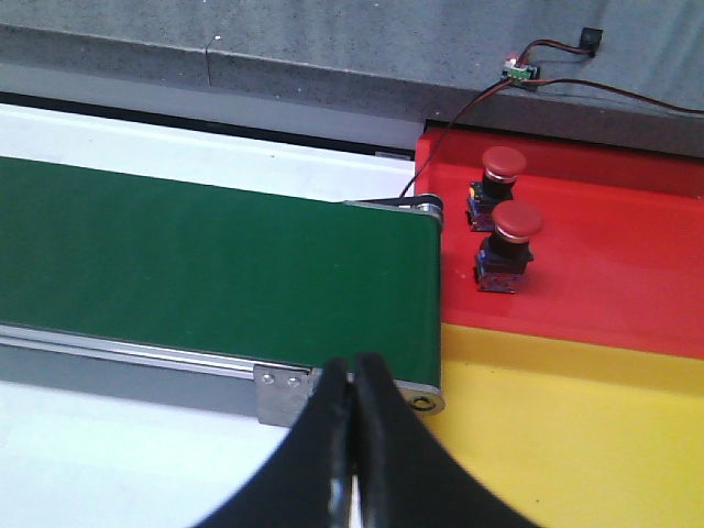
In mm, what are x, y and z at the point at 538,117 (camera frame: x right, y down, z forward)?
(181, -128, 520)

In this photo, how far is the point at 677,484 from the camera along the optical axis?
355mm

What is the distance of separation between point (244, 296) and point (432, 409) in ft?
0.45

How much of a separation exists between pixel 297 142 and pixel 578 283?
318 mm

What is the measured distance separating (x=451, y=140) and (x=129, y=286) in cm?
35.2

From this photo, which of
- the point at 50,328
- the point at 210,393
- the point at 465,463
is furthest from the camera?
the point at 210,393

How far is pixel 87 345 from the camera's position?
0.33 m

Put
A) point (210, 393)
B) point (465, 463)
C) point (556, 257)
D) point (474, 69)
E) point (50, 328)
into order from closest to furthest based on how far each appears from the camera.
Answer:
point (50, 328) → point (465, 463) → point (210, 393) → point (556, 257) → point (474, 69)

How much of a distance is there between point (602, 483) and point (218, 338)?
26.3 centimetres

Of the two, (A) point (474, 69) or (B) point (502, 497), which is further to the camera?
(A) point (474, 69)

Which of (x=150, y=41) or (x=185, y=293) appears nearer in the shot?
(x=185, y=293)

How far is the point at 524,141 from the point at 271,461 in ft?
1.74

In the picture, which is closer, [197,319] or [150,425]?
[197,319]

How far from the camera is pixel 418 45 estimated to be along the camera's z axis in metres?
0.56

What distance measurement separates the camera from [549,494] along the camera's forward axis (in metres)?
0.35

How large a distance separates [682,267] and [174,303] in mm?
442

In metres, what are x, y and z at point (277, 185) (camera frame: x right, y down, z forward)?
(-0.071, -0.066, 0.540)

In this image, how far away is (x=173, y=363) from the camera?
327 mm

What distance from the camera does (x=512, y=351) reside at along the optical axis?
15.79 inches

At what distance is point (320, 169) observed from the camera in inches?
22.11

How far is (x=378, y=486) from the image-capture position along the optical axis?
0.07 meters

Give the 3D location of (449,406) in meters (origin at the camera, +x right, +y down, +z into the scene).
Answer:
(0.071, 0.109, 0.384)

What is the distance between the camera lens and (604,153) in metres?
0.55
